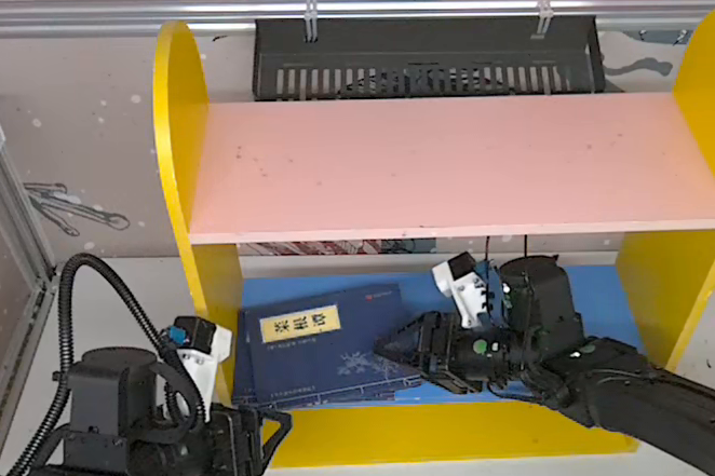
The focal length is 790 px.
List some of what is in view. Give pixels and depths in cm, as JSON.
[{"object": "black plastic tray", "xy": [323, 66], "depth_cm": 95.5}]
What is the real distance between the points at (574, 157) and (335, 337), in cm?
33.1
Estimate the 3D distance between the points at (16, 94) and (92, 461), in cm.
65.8
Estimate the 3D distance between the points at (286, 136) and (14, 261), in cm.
64.9
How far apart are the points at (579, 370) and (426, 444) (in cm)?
34.8
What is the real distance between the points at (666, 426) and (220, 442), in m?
0.37
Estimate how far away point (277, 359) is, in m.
0.90
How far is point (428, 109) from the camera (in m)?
0.82
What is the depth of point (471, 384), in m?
0.86
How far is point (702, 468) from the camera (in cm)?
59.7
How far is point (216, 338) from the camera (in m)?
0.71
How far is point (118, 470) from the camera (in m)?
0.59
